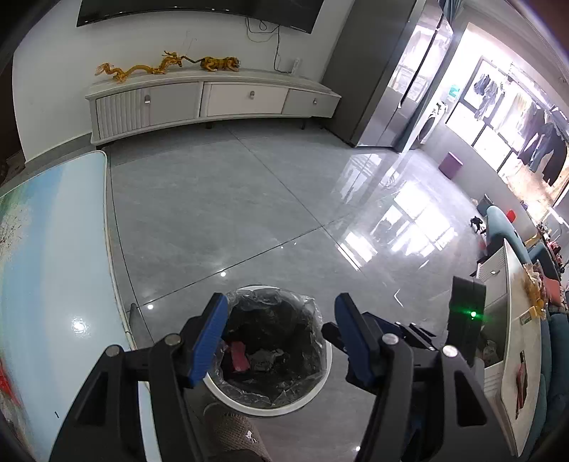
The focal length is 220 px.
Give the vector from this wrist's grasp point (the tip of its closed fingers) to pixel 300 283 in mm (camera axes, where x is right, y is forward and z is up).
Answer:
(67, 632, -121)

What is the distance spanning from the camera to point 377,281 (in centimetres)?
86.9

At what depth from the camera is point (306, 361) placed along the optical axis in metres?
0.37

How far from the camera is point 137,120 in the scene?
0.81 metres

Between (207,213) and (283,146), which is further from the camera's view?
(283,146)

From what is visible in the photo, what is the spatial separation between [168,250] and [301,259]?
1.605ft

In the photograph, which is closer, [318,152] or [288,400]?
[288,400]

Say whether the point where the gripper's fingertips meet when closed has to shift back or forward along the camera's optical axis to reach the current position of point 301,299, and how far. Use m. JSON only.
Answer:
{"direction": "forward", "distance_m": 0.266}

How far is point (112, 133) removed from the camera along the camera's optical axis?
2.492 feet

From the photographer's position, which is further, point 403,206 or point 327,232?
point 403,206

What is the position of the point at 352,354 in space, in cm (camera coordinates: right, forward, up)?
(3.1, 8.2, -4.9)

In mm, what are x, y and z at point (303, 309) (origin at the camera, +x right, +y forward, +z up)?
(40, 391, -129)

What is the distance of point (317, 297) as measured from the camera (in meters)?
0.74

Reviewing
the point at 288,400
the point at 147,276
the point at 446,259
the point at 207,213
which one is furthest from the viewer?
the point at 446,259

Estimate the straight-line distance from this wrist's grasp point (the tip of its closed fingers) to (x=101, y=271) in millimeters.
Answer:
174

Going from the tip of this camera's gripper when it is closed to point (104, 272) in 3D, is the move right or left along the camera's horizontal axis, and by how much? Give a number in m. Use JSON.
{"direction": "left", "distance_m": 0.168}

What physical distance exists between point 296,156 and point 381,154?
1.15 meters

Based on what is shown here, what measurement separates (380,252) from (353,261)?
20.1 centimetres

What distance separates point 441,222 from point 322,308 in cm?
148.5

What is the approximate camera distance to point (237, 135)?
1.29 m

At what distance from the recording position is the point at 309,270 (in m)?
0.81

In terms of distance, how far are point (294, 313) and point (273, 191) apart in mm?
744

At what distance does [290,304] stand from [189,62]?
1.38 m

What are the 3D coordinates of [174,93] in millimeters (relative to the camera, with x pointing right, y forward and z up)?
(-548, 836, 754)

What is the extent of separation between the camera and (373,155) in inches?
71.29

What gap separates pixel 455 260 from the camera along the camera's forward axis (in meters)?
1.22

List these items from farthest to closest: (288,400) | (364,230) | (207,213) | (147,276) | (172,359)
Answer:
(364,230)
(207,213)
(147,276)
(288,400)
(172,359)
